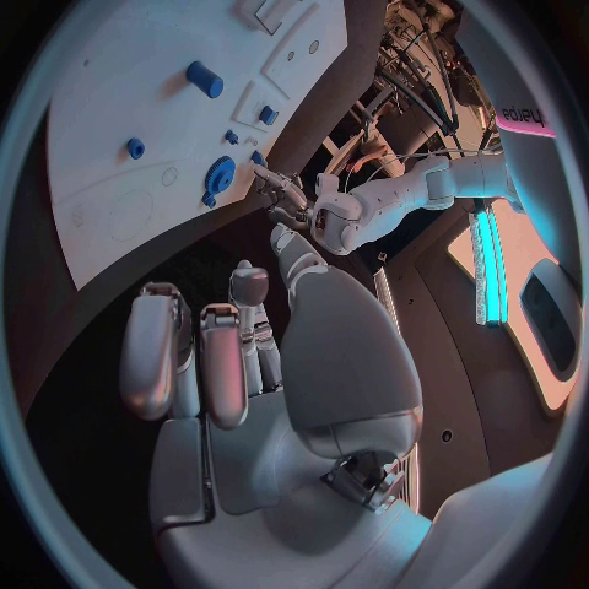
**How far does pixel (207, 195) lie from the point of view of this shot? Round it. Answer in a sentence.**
It's 0.25 meters away.

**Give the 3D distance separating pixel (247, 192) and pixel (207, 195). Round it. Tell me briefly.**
0.17 meters or so.

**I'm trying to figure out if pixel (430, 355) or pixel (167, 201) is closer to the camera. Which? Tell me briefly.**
pixel (167, 201)

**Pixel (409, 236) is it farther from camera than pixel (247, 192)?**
yep

